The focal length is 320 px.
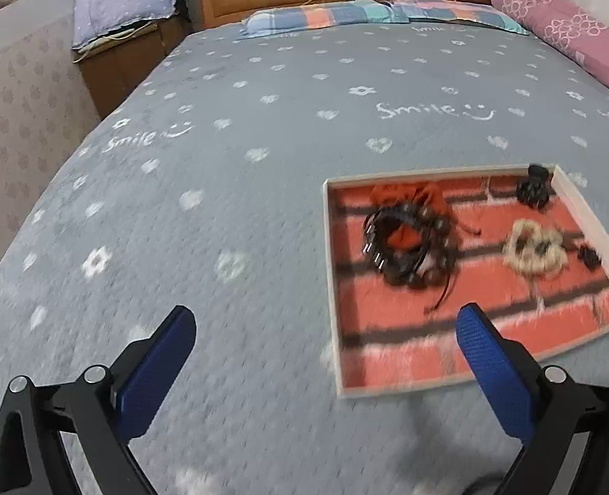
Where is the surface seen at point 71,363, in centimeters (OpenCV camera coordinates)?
(-26.3, 13.6, 27.0)

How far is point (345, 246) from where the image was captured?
33.5 cm

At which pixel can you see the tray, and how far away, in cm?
(332, 283), 27.2 cm

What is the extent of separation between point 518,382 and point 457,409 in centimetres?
19.0

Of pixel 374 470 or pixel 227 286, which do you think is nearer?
pixel 374 470

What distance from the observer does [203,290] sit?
32.3cm

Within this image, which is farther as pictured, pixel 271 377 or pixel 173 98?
pixel 173 98

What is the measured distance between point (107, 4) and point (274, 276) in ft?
5.828

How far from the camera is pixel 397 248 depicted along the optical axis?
306 millimetres

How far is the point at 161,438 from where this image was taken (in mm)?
222

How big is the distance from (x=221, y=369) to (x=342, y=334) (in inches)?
4.44

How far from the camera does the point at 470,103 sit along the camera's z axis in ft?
1.712

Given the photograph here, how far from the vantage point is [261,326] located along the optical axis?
0.289m

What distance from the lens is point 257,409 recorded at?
239 millimetres

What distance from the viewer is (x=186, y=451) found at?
21.6 cm

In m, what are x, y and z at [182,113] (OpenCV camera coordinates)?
(-0.278, -0.292, 0.629)

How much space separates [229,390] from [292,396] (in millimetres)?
55

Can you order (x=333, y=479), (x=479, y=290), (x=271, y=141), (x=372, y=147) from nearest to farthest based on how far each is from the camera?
(x=333, y=479)
(x=479, y=290)
(x=372, y=147)
(x=271, y=141)
